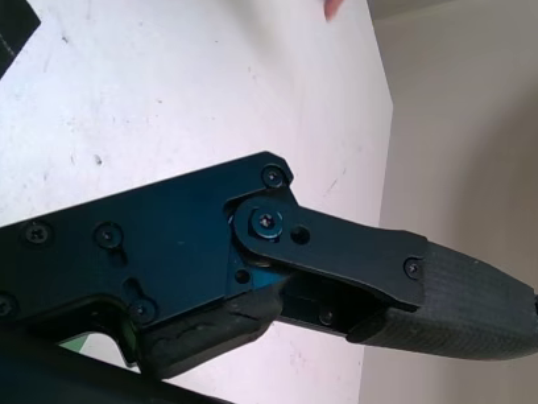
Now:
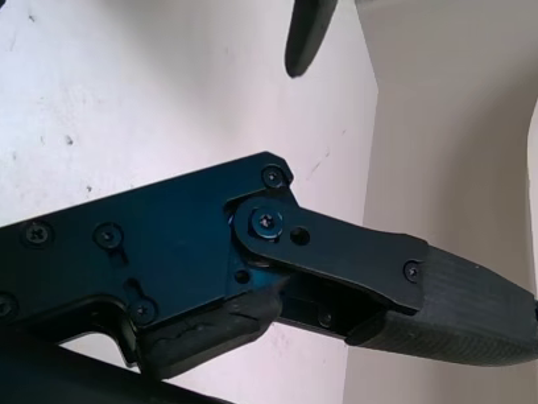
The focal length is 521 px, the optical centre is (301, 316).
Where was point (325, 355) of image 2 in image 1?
[340, 371]
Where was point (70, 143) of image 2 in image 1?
[99, 163]
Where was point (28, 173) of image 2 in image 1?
[58, 194]
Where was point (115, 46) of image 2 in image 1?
[143, 66]
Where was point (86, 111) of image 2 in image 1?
[114, 130]
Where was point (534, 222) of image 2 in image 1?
out of view
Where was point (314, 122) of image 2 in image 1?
[331, 138]
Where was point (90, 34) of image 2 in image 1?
[120, 54]
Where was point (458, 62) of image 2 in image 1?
[472, 79]
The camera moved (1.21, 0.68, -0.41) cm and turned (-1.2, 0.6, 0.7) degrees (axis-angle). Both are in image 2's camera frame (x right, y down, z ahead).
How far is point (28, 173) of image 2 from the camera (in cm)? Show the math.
Same point in image 1: (58, 194)
Lens distortion: small
Corrected for the turn = (58, 194) rotated by (1.2, -0.6, -0.7) degrees = (49, 185)
Disparity in x = 49 - 28 = 21 px
Pixels from centre = 49 - 301 = -252 px
Depth = (focal length × move right - pixels from centre × move ahead) / disparity = (521 × 1.21 - (-252) × (-0.41)) / 21 = (630.41 - 103.32) / 21 = 527.09 / 21 = 25.1 cm
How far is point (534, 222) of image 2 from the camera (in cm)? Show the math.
Same point in image 1: out of view, so can't triangulate
Estimated depth ≈ 68.5 cm
